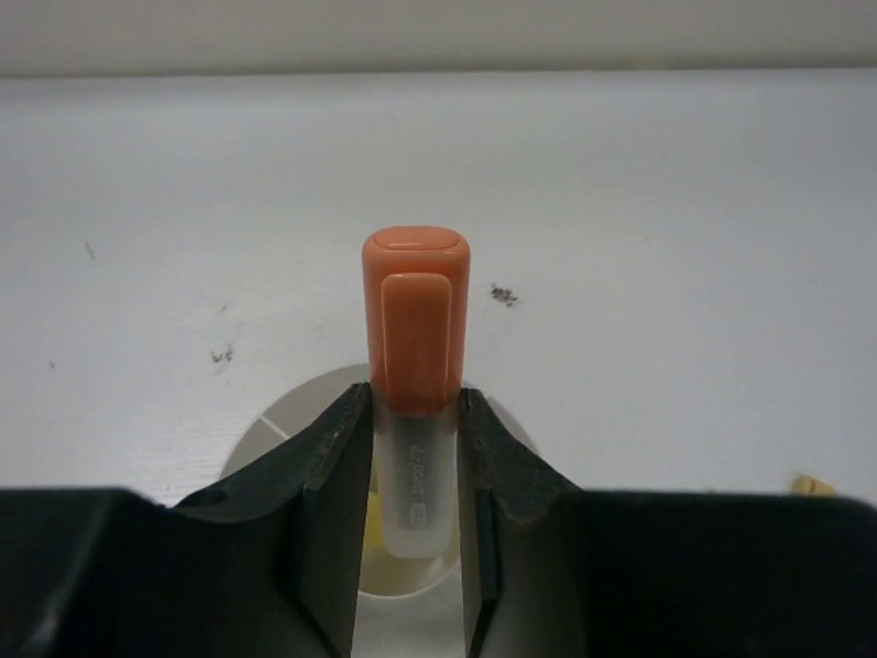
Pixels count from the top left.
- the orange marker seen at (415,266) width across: 0.9 inches
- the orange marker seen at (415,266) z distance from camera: 4.7 inches
